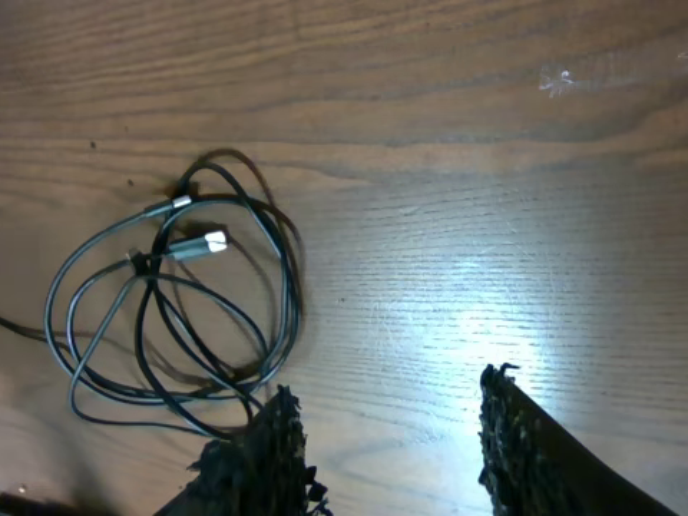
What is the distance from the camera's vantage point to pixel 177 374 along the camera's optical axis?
41.5 centimetres

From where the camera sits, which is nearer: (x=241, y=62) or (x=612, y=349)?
(x=612, y=349)

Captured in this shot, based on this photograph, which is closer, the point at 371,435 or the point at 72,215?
the point at 371,435

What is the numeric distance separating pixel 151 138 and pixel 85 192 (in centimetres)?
8.9

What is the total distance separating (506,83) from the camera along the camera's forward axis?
0.738ft

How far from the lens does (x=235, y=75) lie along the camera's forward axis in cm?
28.5

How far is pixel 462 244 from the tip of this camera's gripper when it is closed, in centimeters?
18.6

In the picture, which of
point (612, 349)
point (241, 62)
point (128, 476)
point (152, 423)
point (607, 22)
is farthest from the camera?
point (128, 476)

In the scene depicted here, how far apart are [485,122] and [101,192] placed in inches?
11.51

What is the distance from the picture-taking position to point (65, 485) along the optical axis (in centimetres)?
58.2

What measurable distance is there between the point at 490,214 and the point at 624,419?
0.15m

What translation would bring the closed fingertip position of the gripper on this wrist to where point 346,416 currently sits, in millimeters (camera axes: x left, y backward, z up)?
(4, -257, -85)

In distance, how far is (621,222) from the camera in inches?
8.88

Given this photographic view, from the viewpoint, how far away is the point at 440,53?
0.23 meters

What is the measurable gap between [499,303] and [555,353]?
0.04 metres

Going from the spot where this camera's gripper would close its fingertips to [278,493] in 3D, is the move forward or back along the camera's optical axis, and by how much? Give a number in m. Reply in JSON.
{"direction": "back", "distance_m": 0.017}

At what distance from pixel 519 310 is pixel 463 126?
0.11 m

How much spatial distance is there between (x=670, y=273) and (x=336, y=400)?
23.4 centimetres

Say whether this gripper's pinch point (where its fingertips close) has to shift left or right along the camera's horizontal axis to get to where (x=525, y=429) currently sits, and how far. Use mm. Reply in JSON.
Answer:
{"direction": "right", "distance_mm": 21}

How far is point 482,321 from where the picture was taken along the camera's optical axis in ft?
0.91

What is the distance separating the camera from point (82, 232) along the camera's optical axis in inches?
15.64

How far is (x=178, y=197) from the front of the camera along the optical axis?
1.101 ft

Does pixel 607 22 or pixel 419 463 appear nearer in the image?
pixel 607 22

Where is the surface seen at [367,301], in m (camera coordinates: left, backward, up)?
(-0.016, -0.306, -0.029)

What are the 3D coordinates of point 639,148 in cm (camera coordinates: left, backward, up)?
(-14.1, -21.0, 5.2)

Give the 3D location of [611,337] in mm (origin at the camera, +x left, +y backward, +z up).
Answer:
(-149, -248, -44)

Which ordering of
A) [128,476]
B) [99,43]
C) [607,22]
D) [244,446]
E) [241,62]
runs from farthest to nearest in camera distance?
[128,476]
[99,43]
[241,62]
[607,22]
[244,446]
